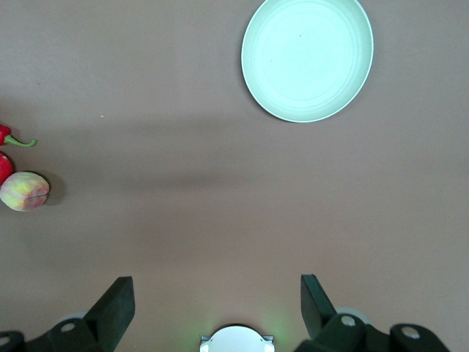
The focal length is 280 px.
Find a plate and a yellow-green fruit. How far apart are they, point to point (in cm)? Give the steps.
Plate: pixel (306, 51), depth ≈ 50.0 cm
Yellow-green fruit: pixel (25, 190), depth ≈ 53.4 cm
Gap across the image ≈ 58.1 cm
Depth gap = 53.4 - 50.0 = 3.4 cm
Straight-line distance = √(gap across the image² + depth gap²) = √(58.1² + 3.4²) = 58.2 cm
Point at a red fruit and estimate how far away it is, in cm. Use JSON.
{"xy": [5, 164], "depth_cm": 54.9}
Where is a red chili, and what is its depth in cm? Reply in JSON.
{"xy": [5, 138], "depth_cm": 54.5}
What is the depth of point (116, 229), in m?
0.624
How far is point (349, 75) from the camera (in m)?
0.503
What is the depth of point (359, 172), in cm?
57.0
